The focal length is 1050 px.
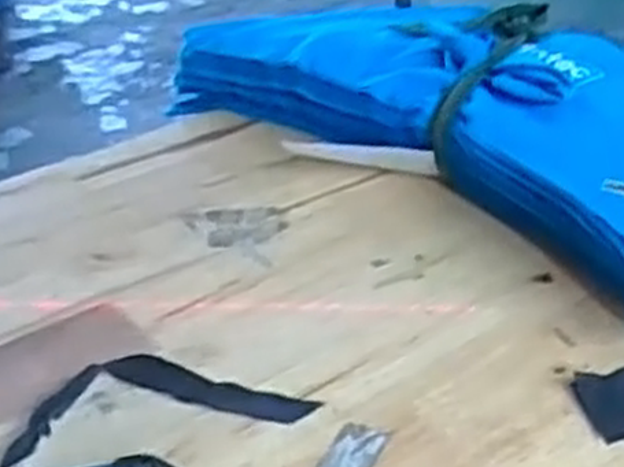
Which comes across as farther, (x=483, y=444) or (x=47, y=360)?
(x=47, y=360)

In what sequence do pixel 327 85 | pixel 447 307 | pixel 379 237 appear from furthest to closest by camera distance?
pixel 327 85, pixel 379 237, pixel 447 307

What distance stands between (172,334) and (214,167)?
255mm

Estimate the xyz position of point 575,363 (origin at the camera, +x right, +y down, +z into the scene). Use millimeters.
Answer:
(192, 95, 751)

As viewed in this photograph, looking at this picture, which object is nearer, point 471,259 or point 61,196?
point 471,259

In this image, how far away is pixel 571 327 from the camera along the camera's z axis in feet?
2.615

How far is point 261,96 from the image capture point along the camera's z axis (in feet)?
3.442

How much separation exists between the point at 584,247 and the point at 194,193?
36.0 cm

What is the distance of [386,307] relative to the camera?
0.823 metres

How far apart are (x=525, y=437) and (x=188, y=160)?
1.523 feet

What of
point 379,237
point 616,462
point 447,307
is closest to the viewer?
point 616,462

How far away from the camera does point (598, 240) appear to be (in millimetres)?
781

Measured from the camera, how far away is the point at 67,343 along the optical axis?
0.792 m

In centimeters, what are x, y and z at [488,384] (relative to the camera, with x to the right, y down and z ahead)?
(12.6, 10.8, 74.0)

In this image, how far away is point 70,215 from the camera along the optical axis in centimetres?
93.9

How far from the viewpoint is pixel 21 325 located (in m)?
0.819

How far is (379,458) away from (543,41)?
0.508 metres

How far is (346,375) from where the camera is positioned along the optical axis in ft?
2.461

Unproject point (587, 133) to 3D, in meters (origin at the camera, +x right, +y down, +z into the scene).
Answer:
(0.225, -0.082, 0.852)

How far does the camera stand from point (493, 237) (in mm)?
891

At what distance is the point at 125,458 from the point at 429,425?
0.203 metres

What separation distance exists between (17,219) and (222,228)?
7.07 inches

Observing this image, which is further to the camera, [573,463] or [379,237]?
[379,237]
